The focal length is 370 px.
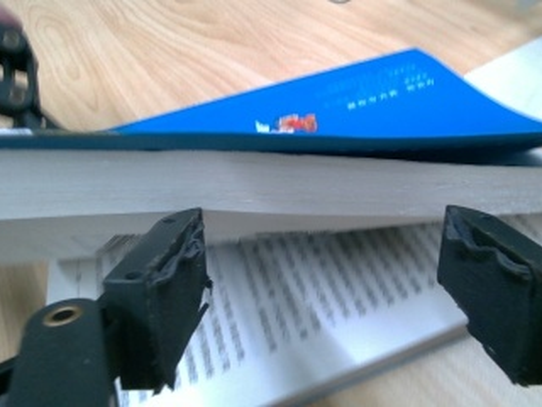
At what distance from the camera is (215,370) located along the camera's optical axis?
0.526 ft

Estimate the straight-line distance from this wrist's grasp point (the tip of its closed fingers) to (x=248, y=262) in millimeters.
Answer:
86

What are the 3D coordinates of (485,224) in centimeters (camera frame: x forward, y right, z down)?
(8.1, 4.9, 0.5)

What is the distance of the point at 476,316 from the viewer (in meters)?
0.079

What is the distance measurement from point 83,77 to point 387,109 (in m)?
0.241

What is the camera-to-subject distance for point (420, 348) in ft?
0.519

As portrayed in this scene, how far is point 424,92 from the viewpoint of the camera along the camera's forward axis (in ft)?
0.767

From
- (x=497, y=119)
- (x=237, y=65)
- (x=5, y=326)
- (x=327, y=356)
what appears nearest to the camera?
(x=327, y=356)

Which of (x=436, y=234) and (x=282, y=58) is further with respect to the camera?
(x=282, y=58)

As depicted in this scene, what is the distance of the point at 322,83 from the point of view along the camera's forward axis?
0.251m

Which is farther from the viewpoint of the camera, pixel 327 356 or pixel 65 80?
pixel 65 80

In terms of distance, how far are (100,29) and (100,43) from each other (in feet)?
0.082

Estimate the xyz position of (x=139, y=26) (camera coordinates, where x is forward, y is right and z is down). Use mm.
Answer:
(347, -121, -165)

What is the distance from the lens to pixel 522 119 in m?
0.216

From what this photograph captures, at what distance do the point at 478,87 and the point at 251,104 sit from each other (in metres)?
0.162

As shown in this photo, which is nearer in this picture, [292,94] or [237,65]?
[292,94]

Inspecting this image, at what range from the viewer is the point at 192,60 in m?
0.306

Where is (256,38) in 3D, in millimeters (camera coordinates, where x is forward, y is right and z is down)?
(317, -12, -142)

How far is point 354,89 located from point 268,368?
0.180 meters

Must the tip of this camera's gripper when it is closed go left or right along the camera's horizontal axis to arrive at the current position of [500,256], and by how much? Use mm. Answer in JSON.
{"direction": "right", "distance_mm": 31}

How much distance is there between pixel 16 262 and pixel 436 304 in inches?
8.44

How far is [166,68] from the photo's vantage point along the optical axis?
0.988ft

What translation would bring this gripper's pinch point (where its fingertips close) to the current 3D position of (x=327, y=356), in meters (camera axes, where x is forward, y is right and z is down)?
(0.048, 0.010, 0.061)

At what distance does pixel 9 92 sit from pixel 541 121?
27.5 centimetres

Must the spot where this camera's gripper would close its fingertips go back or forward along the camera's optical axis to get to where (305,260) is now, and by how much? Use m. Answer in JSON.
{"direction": "forward", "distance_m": 0.075}

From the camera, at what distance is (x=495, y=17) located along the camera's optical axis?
0.305m

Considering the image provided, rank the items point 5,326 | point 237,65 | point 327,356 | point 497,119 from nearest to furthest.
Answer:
point 327,356 → point 5,326 → point 497,119 → point 237,65
